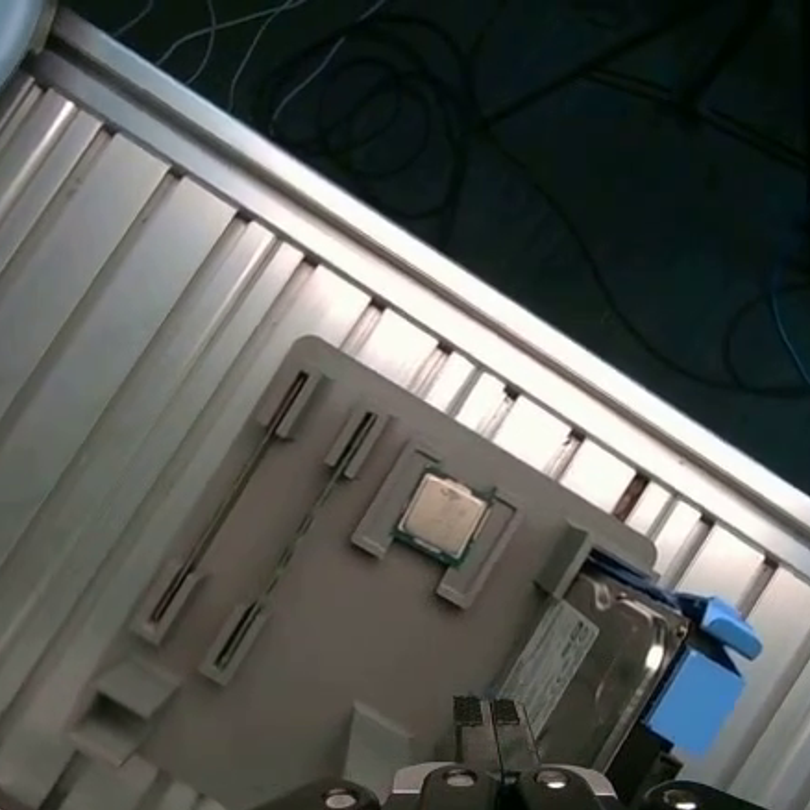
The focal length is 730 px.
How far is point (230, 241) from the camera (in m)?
0.365
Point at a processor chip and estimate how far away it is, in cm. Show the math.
Pixel: (441, 522)
Opposite edges: (426, 550), (460, 483)
Size in pixels = √((460 − 426)² + (550 − 483)²) = 75 px
Real size ≈ 3.6 cm
Depth = focal length × real size ÷ size in pixels = 730 × 3.6 ÷ 75 = 35.0 cm
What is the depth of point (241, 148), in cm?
36.2
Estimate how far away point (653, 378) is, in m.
1.212
